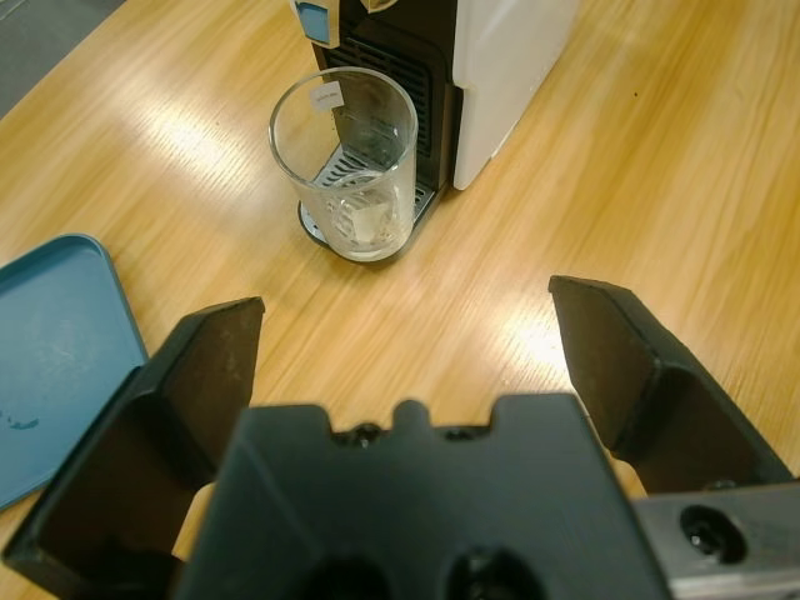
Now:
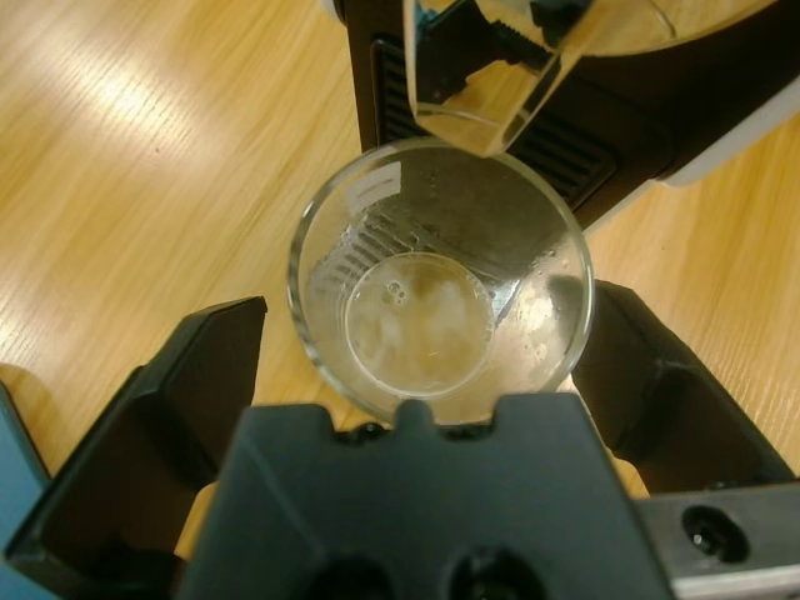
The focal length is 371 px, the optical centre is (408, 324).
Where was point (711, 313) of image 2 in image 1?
[592, 227]
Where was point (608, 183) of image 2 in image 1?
[432, 91]
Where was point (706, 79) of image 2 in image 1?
[431, 20]
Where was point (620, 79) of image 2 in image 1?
[406, 28]
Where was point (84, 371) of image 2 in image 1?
[159, 250]
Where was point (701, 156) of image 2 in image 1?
[453, 62]
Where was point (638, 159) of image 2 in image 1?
[434, 71]
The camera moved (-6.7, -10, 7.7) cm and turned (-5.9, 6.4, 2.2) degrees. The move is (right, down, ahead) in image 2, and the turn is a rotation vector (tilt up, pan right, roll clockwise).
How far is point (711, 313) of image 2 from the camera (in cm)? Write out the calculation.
Same point in image 1: (592, 227)
Lens distortion: small
With the camera's turn undone = (592, 227) rotated by (5.9, -6.4, -2.2) degrees = (543, 184)
Disparity in x = 543 - 711 = -168 px
Pixels from centre = 543 - 408 = 135 px
Depth = (focal length * move right - pixels from centre * move ahead) / disparity = (371 * (-6.7) - 135 * 7.7) / (-168) = (-2485.7 - 1039.5) / (-168) = -3525.2 / (-168) = 21.0 cm
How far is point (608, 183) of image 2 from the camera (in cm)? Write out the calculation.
Same point in image 1: (432, 91)
Lens distortion: small
With the camera's turn undone = (432, 91) rotated by (5.9, -6.4, -2.2) degrees = (380, 34)
Disparity in x = 380 - 608 = -228 px
Pixels from centre = 380 - 408 = -28 px
Depth = (focal length * move right - pixels from centre * move ahead) / disparity = (371 * (-6.7) - (-28) * 7.7) / (-228) = (-2485.7 - (-215.6)) / (-228) = -2270.1 / (-228) = 10.0 cm
